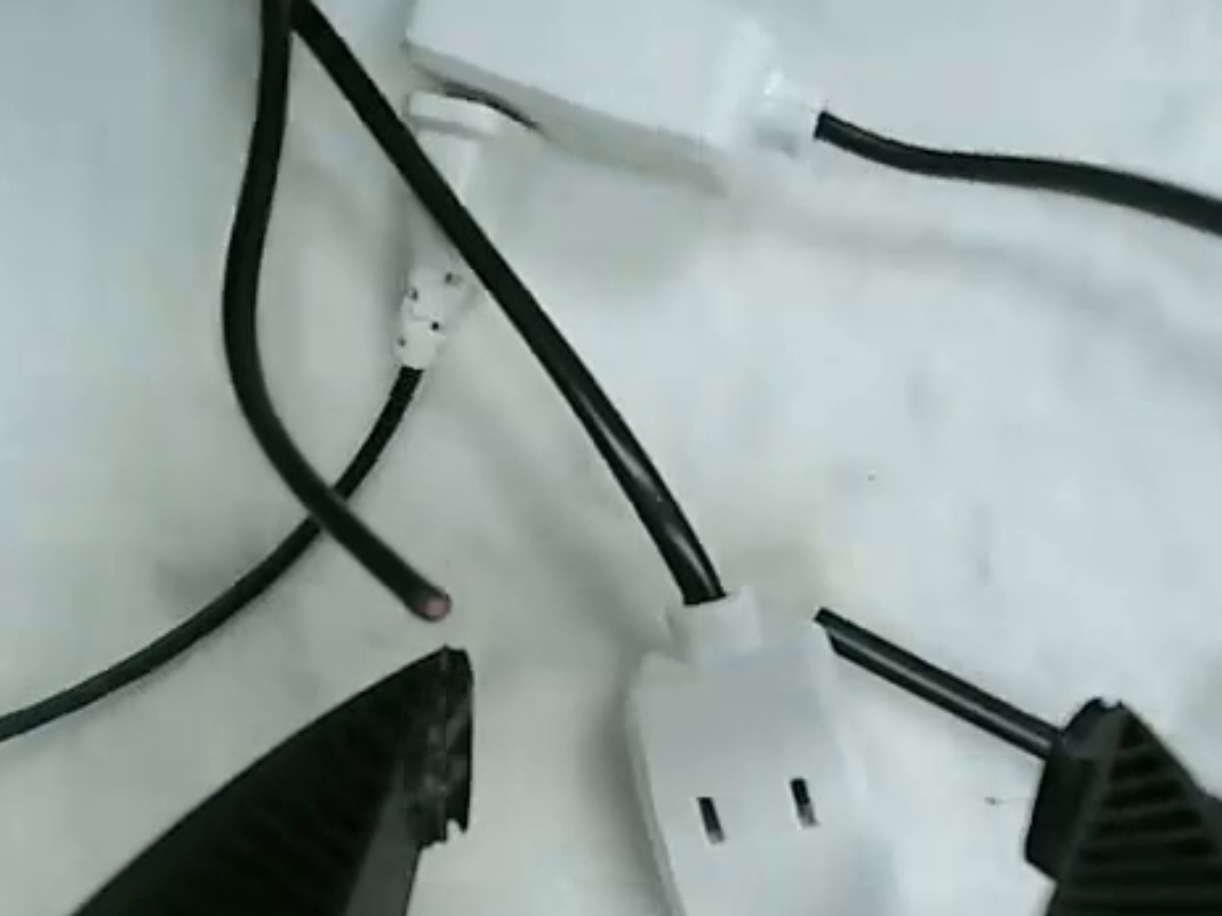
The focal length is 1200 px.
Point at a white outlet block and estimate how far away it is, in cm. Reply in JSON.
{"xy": [766, 869], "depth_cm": 16.4}
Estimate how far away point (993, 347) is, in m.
0.17
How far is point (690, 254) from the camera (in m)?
0.18
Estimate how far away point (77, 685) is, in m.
0.22
